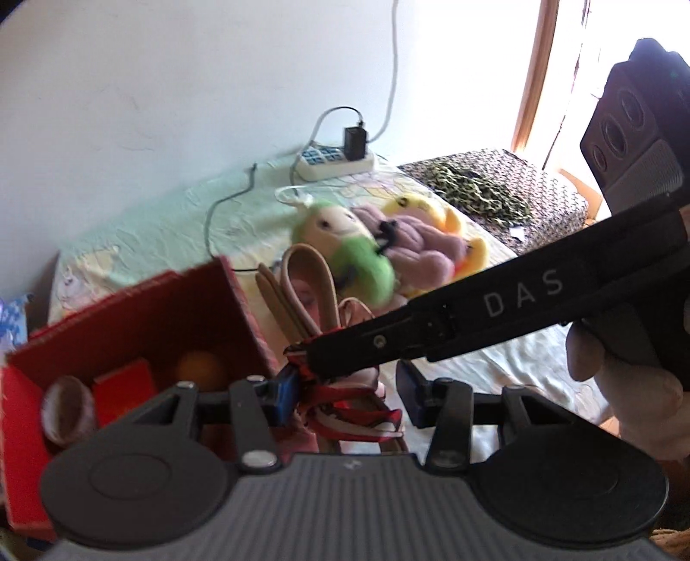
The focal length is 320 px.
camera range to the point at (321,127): 28.2 in
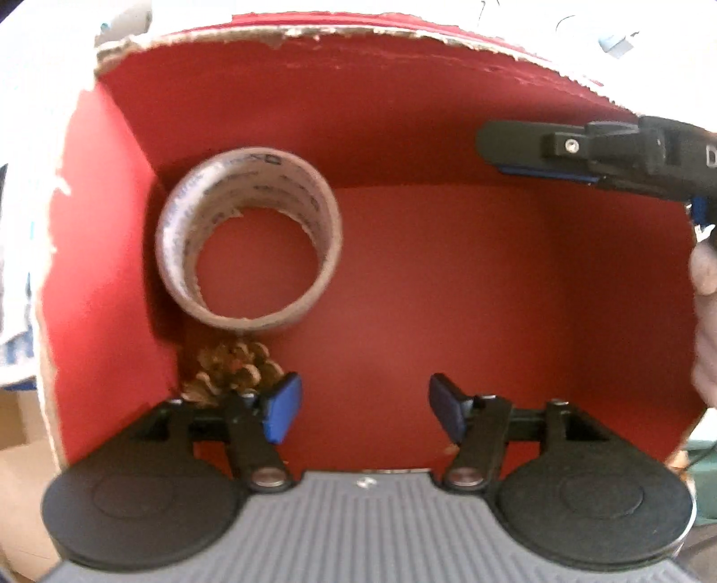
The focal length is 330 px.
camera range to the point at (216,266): 7.1 in
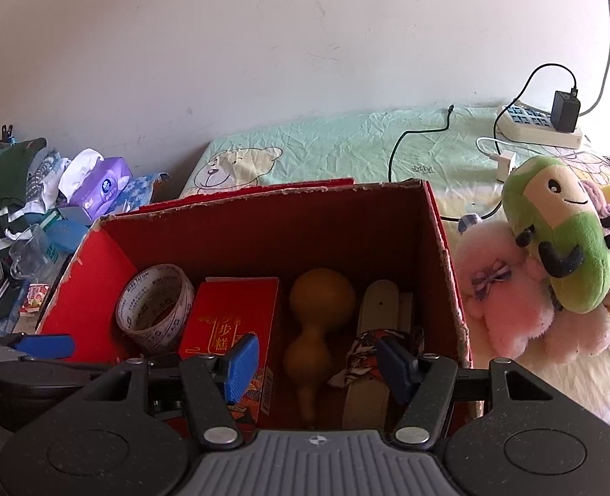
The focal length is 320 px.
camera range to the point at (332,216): 9.7 in
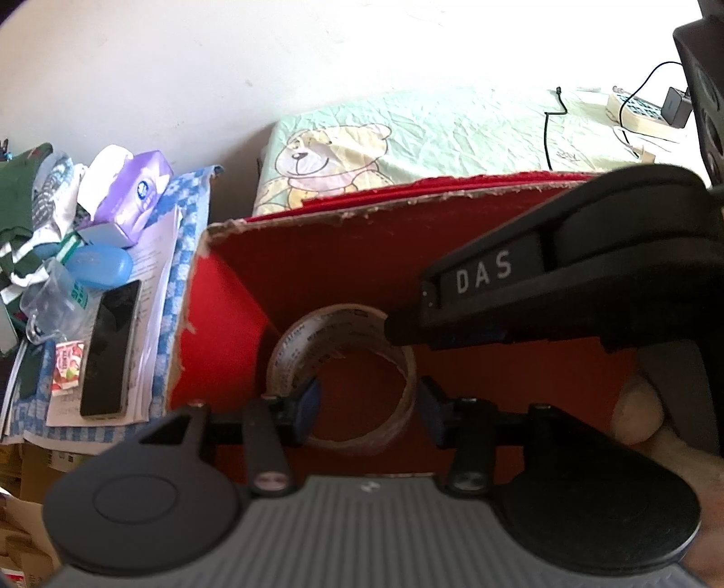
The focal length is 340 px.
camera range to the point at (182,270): 13.0 in
